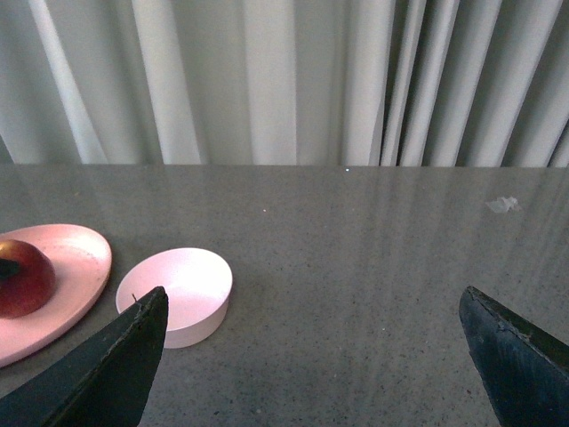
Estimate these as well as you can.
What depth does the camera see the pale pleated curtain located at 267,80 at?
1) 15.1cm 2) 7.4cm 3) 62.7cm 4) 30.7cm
3) 62.7cm
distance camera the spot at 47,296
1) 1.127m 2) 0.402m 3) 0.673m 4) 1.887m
2) 0.402m
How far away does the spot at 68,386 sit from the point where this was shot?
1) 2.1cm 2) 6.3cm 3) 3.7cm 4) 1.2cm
2) 6.3cm
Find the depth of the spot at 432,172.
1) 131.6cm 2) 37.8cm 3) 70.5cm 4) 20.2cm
3) 70.5cm
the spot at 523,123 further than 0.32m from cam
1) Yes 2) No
1) Yes
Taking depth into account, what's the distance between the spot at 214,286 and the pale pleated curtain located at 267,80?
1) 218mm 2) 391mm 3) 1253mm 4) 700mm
2) 391mm
